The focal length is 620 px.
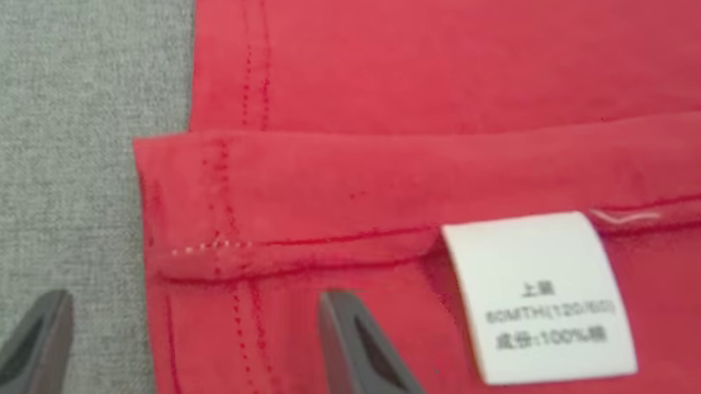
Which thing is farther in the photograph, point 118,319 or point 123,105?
point 123,105

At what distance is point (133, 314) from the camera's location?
110 millimetres

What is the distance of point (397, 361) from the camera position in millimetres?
89

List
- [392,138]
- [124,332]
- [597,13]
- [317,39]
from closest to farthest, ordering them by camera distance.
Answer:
[124,332] < [392,138] < [317,39] < [597,13]

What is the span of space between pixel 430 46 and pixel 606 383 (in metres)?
0.082

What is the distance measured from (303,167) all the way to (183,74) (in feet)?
0.146

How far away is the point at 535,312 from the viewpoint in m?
0.111

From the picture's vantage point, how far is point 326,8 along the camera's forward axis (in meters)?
0.156

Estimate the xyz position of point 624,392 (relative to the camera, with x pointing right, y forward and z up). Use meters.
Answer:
(0.046, 0.118, -0.034)

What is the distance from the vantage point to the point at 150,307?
10.7 cm

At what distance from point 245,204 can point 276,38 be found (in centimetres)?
5.1

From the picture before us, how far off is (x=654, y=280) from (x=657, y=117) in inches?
1.36

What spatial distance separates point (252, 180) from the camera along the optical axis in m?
0.115

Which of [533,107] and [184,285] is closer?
[184,285]

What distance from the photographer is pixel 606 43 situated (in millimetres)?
168

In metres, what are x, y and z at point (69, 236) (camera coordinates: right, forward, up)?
(-0.055, 0.114, -0.007)

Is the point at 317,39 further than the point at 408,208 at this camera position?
Yes

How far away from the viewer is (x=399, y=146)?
4.97 inches

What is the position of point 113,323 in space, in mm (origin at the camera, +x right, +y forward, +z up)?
(-44, 108, -24)

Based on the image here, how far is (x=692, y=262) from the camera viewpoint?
0.137 m

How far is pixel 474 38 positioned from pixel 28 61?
10.5cm

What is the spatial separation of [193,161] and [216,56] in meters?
0.036

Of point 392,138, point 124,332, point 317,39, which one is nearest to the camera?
point 124,332
